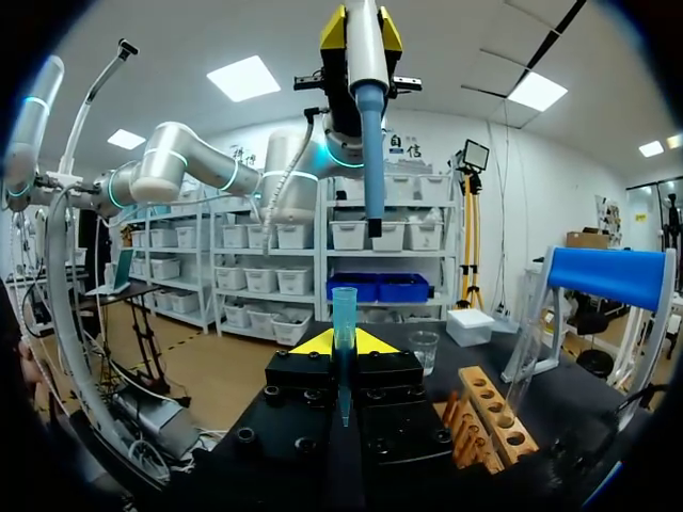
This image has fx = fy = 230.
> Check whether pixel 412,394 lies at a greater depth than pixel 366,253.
No
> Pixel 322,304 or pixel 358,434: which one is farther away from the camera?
Pixel 322,304
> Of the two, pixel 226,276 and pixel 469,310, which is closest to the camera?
Pixel 469,310
